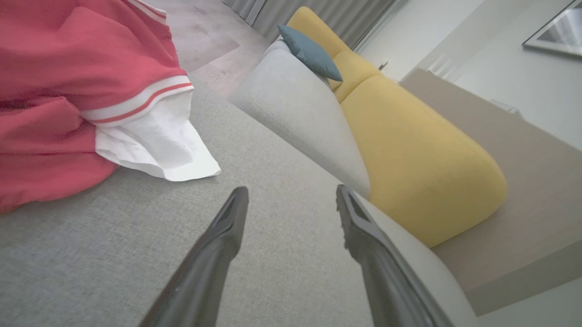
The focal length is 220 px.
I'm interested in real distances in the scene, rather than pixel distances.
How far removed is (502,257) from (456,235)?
0.505 feet

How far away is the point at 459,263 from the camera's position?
2.547 feet

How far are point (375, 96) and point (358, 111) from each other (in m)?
0.124

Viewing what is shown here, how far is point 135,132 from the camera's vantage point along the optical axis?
0.186 m

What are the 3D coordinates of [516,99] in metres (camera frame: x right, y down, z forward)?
(1.270, -0.420, 1.191)

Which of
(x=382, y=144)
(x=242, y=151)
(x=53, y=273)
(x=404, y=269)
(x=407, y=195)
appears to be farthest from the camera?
(x=382, y=144)

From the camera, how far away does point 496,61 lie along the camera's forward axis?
1435mm

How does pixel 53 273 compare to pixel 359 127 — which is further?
pixel 359 127

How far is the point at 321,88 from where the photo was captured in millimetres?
1264

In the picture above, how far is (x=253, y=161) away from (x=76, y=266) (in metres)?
0.228

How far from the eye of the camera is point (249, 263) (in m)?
0.222

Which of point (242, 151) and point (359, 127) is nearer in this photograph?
point (242, 151)

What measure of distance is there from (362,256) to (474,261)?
0.941m

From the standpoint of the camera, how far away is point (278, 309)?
21.2 cm

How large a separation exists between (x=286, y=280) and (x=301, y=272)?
0.026 meters

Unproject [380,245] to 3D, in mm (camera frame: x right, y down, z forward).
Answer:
(28, 23, 70)

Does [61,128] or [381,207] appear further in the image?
[381,207]

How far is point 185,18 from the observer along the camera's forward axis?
1633mm

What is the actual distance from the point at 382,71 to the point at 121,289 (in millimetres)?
2459

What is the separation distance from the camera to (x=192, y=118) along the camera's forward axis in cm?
31.0

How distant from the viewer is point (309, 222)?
32.3 cm

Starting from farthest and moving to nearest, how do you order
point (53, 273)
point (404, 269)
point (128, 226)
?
point (128, 226) → point (53, 273) → point (404, 269)

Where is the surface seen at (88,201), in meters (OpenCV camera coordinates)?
(-0.157, 0.021, 0.166)
